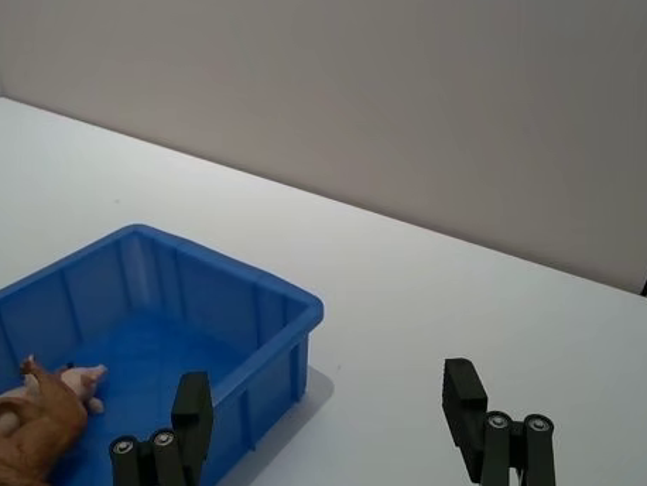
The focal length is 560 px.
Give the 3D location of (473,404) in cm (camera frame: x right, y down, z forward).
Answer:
(4.3, 4.6, 16.0)

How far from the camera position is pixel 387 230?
21.68 inches

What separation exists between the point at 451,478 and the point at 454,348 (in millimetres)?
111

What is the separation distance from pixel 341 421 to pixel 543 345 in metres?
0.168

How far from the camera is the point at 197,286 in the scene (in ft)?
1.299

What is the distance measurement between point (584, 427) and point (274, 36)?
44.0 centimetres

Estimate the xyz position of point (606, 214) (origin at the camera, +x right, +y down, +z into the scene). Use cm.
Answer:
(23.3, -2.4, 46.2)

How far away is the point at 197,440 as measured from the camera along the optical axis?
0.154 meters

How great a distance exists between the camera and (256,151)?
643 mm

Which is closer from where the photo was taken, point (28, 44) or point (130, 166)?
point (130, 166)

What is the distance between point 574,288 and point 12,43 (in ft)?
2.723

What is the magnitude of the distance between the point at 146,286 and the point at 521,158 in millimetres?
330

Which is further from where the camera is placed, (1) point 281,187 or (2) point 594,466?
(1) point 281,187

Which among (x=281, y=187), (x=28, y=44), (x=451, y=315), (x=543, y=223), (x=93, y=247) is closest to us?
(x=93, y=247)

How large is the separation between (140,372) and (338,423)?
0.140 metres

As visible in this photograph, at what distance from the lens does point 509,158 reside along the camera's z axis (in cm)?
48.7

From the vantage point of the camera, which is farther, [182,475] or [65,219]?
[65,219]

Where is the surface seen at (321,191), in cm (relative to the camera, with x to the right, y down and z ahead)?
(-0.3, -5.7, 61.5)

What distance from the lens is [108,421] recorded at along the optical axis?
1.131 ft

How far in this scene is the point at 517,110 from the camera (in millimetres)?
465

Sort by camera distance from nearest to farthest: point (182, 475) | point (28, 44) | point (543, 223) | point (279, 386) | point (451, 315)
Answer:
point (182, 475)
point (279, 386)
point (451, 315)
point (543, 223)
point (28, 44)

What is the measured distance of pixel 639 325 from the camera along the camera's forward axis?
17.04 inches

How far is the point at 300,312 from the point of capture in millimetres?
345
